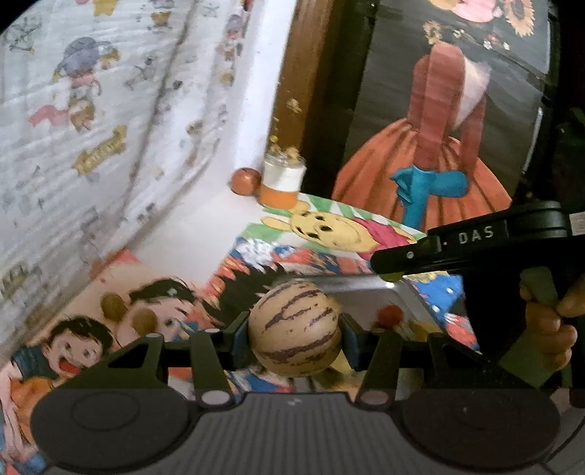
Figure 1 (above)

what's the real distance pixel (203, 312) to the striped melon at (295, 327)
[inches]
around 7 inches
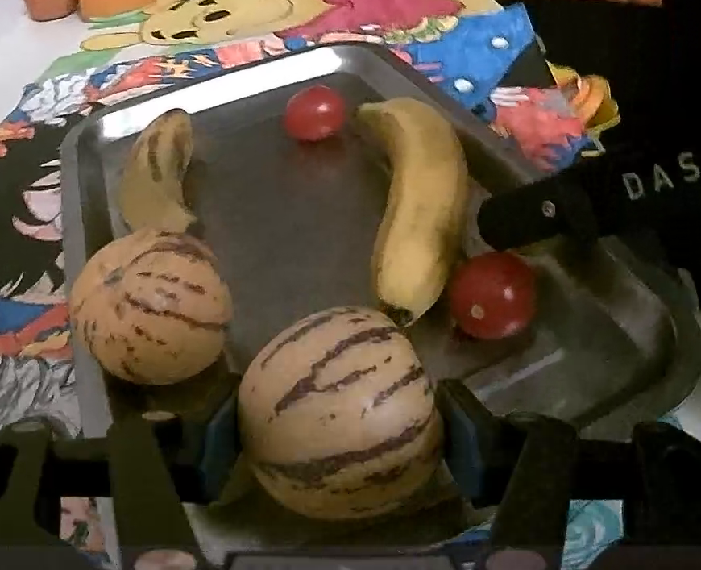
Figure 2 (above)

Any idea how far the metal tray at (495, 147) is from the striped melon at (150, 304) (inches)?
around 7 inches
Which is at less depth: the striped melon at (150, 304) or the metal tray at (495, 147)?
the striped melon
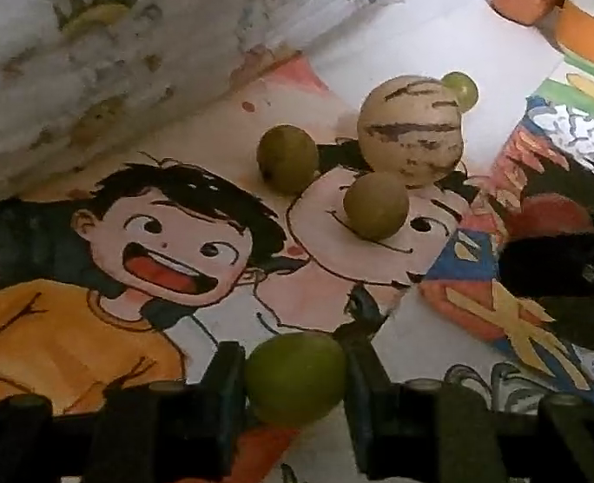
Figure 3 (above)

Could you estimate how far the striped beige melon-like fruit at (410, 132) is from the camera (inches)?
around 11 inches
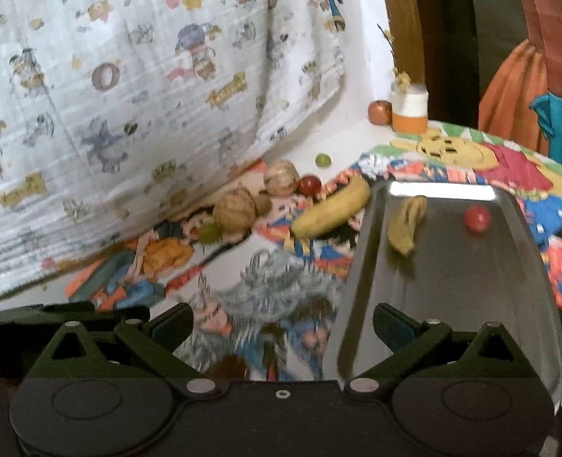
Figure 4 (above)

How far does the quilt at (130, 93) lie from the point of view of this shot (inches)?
around 11 inches
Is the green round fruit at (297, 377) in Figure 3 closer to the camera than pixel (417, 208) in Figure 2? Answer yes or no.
yes
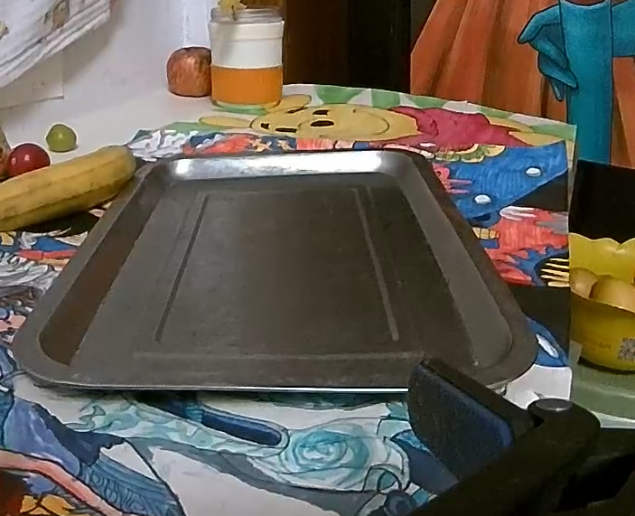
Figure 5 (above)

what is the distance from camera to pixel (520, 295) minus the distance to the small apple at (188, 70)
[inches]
around -17 inches
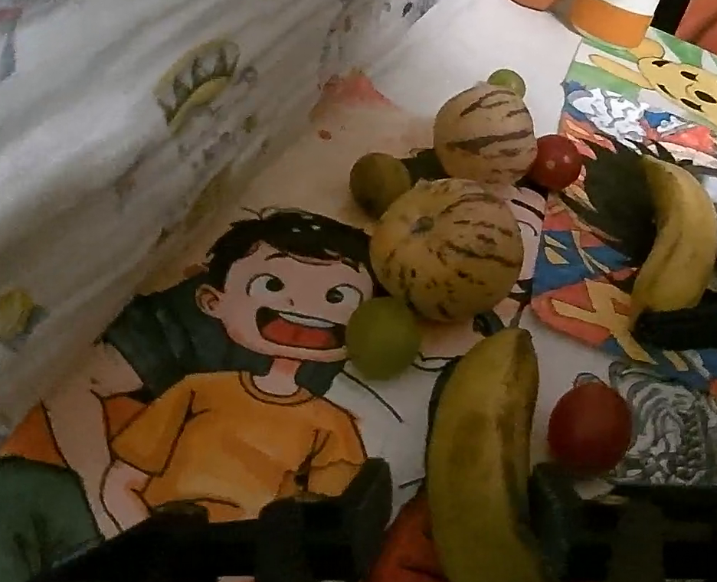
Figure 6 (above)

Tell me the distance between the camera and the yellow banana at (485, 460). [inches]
around 6 inches
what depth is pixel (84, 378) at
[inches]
around 7 inches
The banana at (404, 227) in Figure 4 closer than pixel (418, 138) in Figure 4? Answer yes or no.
yes
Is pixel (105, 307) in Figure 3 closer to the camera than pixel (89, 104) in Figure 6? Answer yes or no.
no
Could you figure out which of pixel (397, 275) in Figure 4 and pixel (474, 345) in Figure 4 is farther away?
pixel (397, 275) in Figure 4
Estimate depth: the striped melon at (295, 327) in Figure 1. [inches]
around 5 inches
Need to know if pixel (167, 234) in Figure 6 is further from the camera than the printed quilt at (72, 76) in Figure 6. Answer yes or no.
yes
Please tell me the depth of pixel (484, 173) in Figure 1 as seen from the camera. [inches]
around 26 inches
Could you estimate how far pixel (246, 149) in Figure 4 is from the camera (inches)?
around 17 inches
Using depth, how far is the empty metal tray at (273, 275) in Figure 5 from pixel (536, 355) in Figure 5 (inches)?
around 5 inches
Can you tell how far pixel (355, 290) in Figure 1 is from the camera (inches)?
around 14 inches
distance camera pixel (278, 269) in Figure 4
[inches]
around 11 inches
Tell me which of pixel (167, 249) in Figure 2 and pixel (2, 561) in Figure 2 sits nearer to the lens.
pixel (2, 561) in Figure 2
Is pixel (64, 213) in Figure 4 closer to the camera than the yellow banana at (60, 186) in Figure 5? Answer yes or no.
yes
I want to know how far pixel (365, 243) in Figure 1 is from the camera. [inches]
around 19 inches
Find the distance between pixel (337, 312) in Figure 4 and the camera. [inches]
around 9 inches
